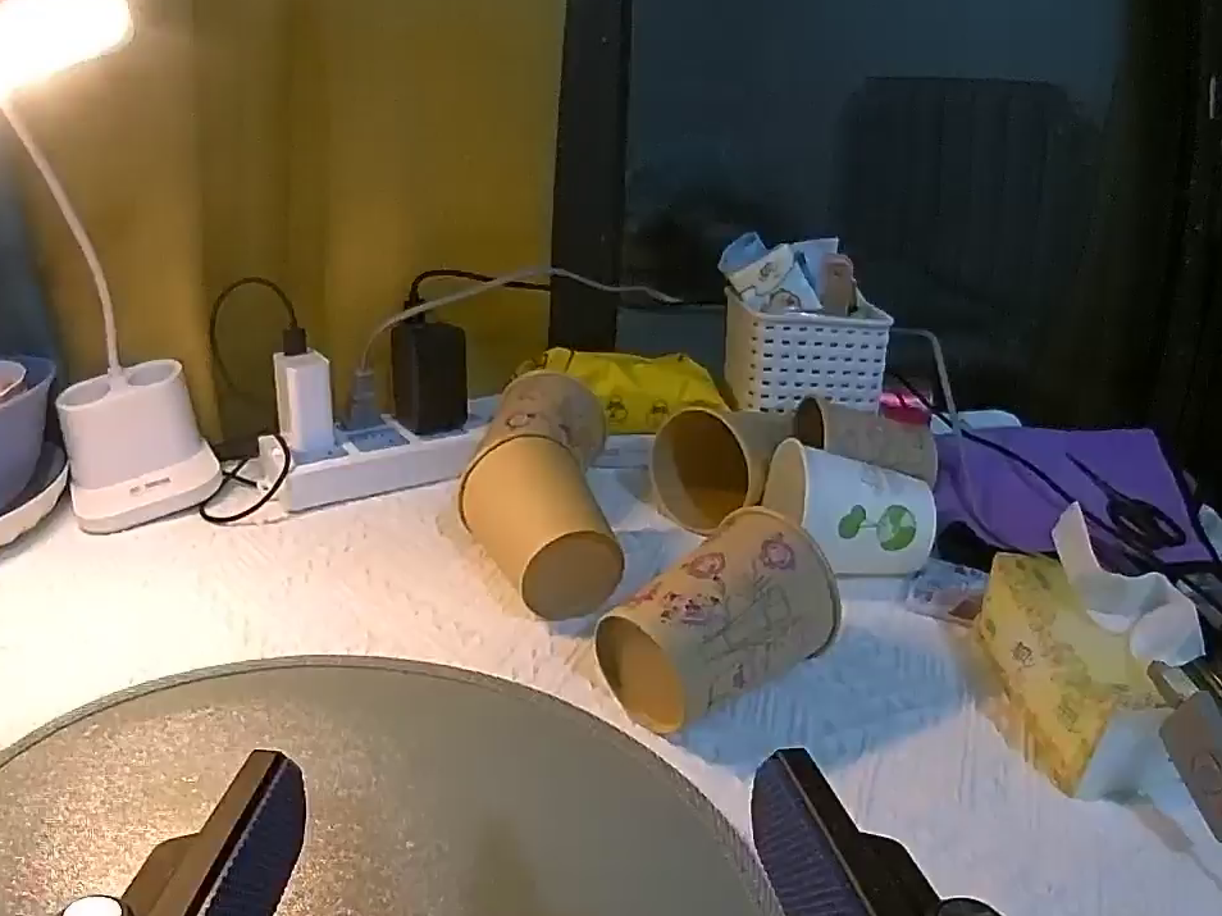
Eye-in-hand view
Question: If the gripper drifted off the cartoon-printed cup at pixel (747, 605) and ended up over the desk lamp, which way did it drift, left or right?
a. left
b. right
Answer: a. left

Question: Suppose the cartoon-printed cup were placed in the desk lamp's spot. Would it appear larger in the camera image than it does now?
a. no
b. yes
Answer: a. no

Question: By the rule that equal-sized things look smaller with distance, which of two equal-sized objects at these positions would seem largest, the cartoon-printed cup or the desk lamp?
a. the cartoon-printed cup
b. the desk lamp
Answer: a. the cartoon-printed cup

Question: Which of the desk lamp or the cartoon-printed cup would come nearer the other if slid leftward in the camera's view?
a. the cartoon-printed cup
b. the desk lamp
Answer: a. the cartoon-printed cup

